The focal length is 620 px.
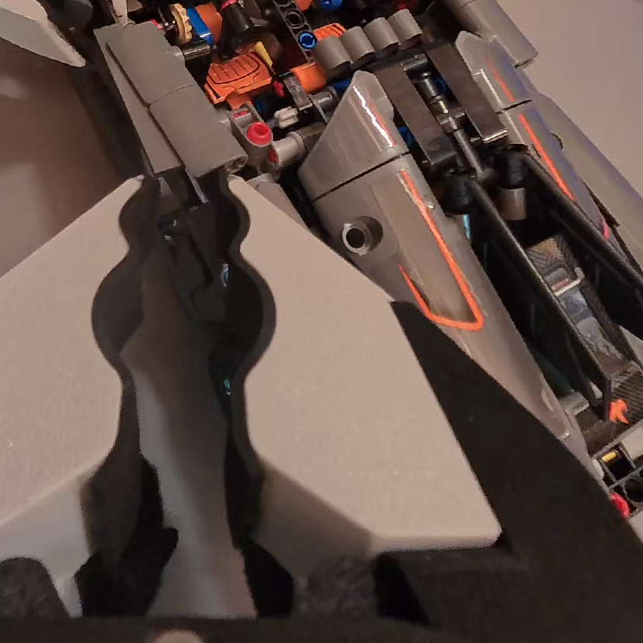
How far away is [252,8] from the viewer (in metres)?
0.166

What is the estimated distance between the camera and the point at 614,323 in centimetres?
16.2

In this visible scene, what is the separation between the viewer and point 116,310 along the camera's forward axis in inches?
3.75

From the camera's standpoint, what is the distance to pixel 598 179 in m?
0.180

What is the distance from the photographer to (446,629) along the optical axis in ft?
0.209
